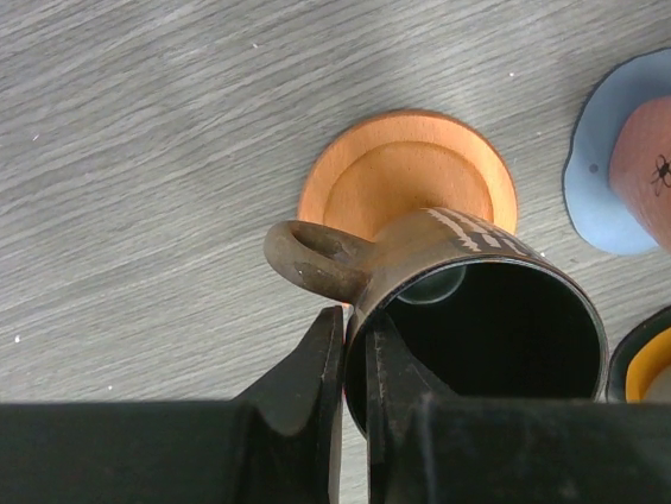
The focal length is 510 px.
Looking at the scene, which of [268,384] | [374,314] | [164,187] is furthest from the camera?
[164,187]

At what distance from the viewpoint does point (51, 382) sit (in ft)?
0.808

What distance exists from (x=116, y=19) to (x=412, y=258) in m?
0.143

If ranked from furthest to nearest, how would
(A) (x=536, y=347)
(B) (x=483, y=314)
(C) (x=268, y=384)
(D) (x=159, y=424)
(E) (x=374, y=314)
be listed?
(B) (x=483, y=314), (A) (x=536, y=347), (E) (x=374, y=314), (C) (x=268, y=384), (D) (x=159, y=424)

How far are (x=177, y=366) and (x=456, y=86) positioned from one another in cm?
17.5

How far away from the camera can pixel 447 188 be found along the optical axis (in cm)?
20.4

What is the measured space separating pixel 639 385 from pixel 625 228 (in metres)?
0.083

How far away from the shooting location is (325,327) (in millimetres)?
125

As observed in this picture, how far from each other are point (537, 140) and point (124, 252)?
177 mm

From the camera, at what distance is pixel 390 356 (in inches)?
4.09

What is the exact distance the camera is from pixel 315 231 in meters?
0.139

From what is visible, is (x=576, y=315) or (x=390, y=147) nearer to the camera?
(x=576, y=315)

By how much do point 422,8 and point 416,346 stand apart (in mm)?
123

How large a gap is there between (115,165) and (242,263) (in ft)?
0.207

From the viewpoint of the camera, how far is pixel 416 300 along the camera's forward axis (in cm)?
20.7

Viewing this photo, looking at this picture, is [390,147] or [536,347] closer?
[536,347]

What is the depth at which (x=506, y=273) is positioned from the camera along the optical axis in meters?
0.171

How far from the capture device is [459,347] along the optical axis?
0.182 m

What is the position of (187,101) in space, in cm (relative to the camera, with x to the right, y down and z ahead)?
(-5.6, -5.7, 19.8)

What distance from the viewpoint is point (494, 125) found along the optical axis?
0.200 metres

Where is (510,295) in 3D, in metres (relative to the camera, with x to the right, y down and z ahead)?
(0.060, 0.015, 0.172)

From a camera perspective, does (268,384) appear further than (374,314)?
No

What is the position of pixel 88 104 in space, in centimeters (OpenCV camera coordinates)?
(-9.3, -5.6, 19.8)
